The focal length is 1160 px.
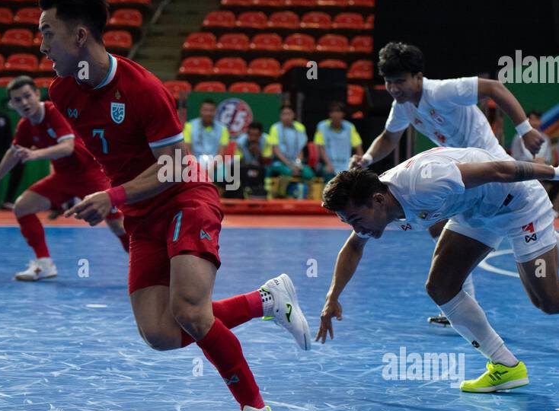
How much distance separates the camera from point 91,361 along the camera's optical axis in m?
6.54

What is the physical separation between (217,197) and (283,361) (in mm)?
1808

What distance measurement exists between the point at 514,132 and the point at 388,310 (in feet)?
33.6

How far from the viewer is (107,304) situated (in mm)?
8650

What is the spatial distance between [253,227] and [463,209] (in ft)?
31.4

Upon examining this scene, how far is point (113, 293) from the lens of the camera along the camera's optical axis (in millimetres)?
9266

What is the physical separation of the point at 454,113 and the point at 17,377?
123 inches

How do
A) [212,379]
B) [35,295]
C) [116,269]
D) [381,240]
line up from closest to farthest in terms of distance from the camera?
[212,379] < [35,295] < [116,269] < [381,240]

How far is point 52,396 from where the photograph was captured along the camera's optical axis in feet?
18.5

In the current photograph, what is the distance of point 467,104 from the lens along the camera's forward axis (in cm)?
716

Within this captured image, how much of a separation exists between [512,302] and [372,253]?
10.9 ft

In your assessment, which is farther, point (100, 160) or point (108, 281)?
point (108, 281)

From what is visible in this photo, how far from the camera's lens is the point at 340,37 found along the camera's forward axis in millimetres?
20923

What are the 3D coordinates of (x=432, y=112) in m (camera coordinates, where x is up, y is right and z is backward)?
(0.58, 0.94, -7.25)

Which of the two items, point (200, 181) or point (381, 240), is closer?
point (200, 181)

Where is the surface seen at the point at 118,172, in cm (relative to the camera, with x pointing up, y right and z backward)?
(15, -71, -508)

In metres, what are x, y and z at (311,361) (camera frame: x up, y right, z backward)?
(-0.91, 0.19, -6.78)

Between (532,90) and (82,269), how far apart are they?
10277mm

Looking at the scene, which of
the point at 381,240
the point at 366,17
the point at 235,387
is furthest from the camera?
the point at 366,17

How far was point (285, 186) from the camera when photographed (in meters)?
17.9

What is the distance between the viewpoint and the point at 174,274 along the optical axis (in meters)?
4.83

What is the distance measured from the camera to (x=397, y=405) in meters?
5.70

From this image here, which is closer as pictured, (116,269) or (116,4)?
(116,269)
